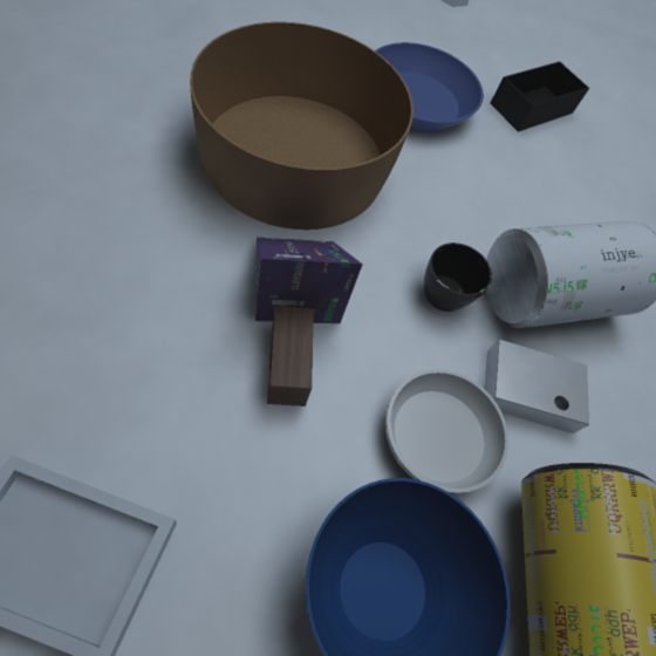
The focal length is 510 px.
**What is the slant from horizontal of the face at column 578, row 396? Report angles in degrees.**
approx. 0 degrees

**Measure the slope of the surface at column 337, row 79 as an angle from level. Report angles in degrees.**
approx. 85 degrees

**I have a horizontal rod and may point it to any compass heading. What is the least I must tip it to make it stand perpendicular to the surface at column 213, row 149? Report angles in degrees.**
approx. 3 degrees

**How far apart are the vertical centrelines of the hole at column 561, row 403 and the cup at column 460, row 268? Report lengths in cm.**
approx. 11.7 centimetres

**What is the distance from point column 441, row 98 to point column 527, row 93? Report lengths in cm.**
approx. 11.0 centimetres

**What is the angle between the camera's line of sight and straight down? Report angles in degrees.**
approx. 31 degrees

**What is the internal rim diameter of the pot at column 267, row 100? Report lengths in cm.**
approx. 17.0 centimetres

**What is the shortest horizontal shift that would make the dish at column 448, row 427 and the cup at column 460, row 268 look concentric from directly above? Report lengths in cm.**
approx. 11.9 centimetres

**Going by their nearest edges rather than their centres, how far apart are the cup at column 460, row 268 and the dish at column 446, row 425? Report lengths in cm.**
approx. 5.5 centimetres

